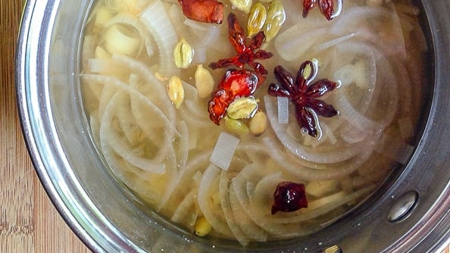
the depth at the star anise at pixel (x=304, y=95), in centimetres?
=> about 33.9 centimetres
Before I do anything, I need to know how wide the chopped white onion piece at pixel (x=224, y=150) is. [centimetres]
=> about 0.9 centimetres
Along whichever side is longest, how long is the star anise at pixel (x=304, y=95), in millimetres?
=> about 32 millimetres
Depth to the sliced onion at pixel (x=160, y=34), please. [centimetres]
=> about 34.1 centimetres
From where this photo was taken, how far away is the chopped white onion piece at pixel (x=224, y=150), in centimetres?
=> about 34.1 centimetres
